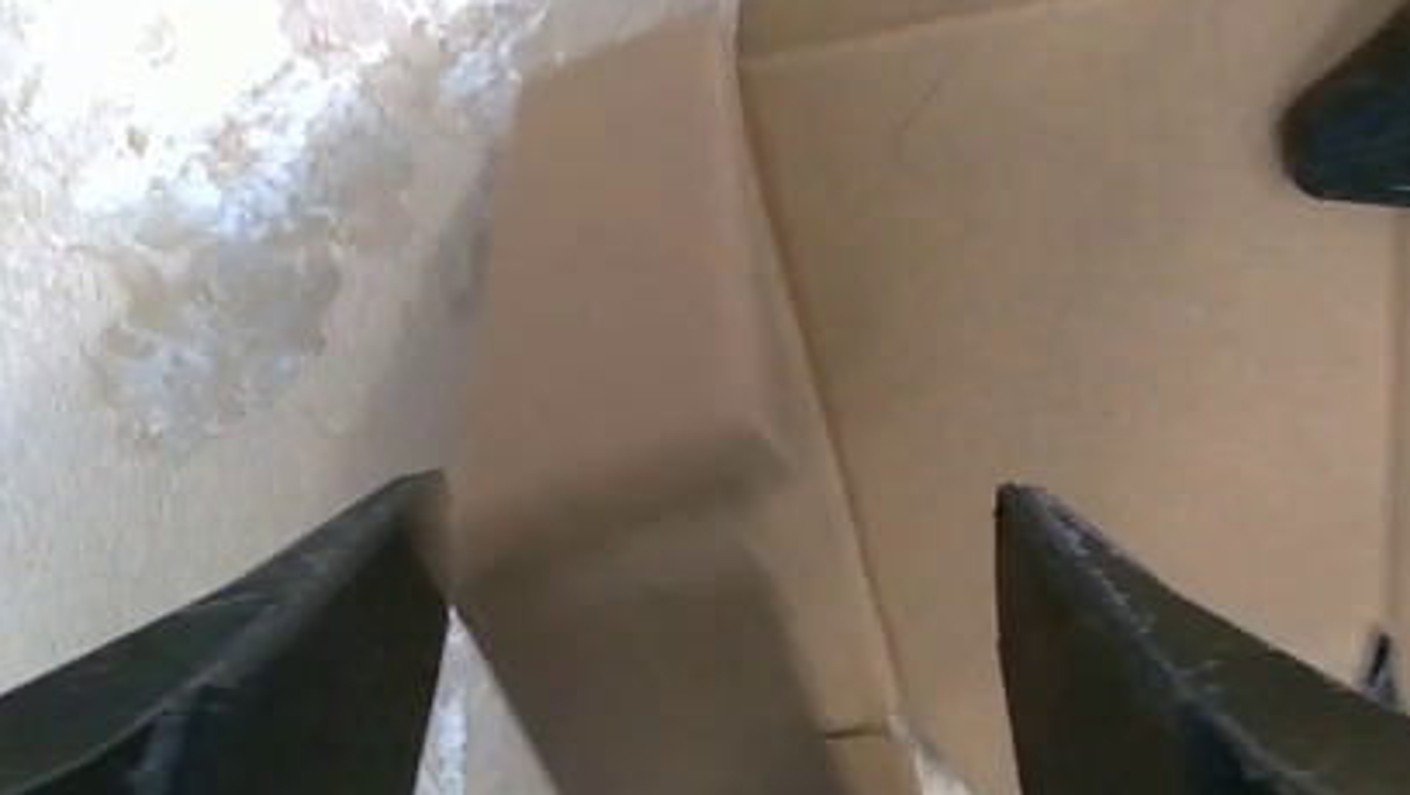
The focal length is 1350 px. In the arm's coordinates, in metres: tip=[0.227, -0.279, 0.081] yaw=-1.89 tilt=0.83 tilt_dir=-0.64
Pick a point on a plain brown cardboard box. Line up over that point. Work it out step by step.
Plain brown cardboard box: at (1035, 257)
Spot straight below the gripper: (718, 506)
Gap right in the image ≈ 0.047 m
Gap up in the image ≈ 0.026 m
Image right, in the arm's axes = (cos(yaw), sin(yaw)) = (cos(-1.89), sin(-1.89)) = (-0.314, -0.949)
Image up, in the arm's axes = (-sin(yaw), cos(yaw)) = (0.949, -0.314)
Move = gap right * image right + gap up * image up = 0.047 * (-0.314, -0.949) + 0.026 * (0.949, -0.314) = (0.010, -0.053) m
New position = tip + move = (0.227, -0.279) + (0.010, -0.053) = (0.237, -0.332) m
Distance to move = sqrt(0.010^2 + (-0.053)^2) = 0.054 m
Lined up before the move (within 0.02 m)? 0.054 >= 0.02, so no
